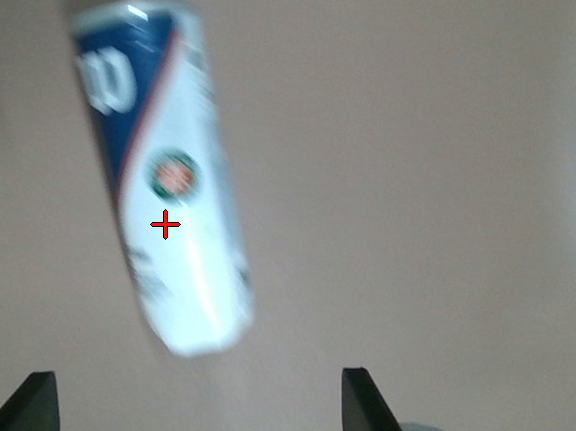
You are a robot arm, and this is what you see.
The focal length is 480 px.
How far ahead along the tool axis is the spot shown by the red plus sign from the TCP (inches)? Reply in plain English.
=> Something like 5.4 in.
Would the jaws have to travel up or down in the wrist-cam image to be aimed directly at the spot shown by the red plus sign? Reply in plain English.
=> Move the hand up.
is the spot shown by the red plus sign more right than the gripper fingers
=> no
